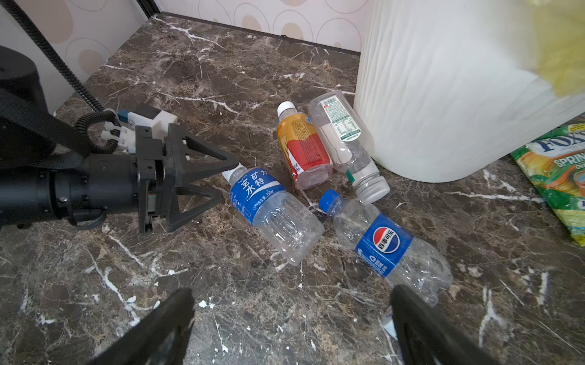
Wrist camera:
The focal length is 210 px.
Suppose the image is mirrored top-to-bottom; is the green-white label @ (348, 131) then positioned lower in it than the blue label @ (384, 242)? Yes.
If the blue label @ (384, 242) slid a bit leftward in the camera's view, would the room between it and the gripper become smaller or larger? Smaller.
